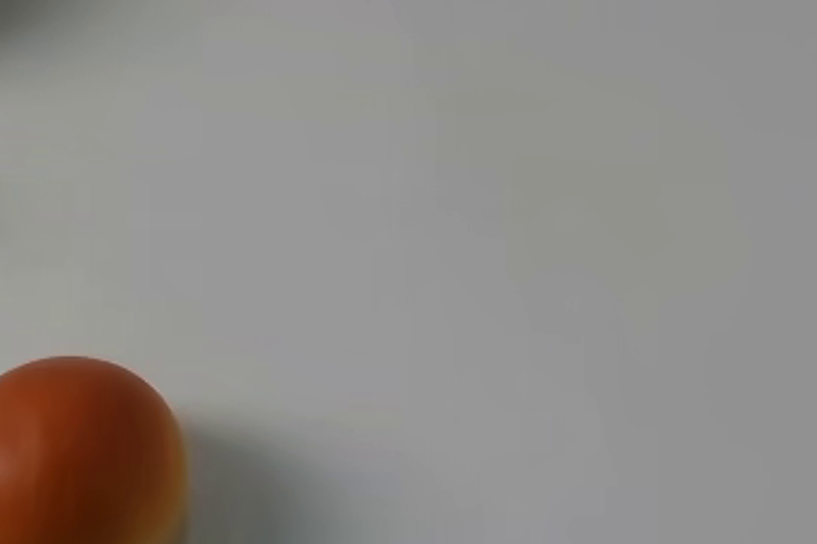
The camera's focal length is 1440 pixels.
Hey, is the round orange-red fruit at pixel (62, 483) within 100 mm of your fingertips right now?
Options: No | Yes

No

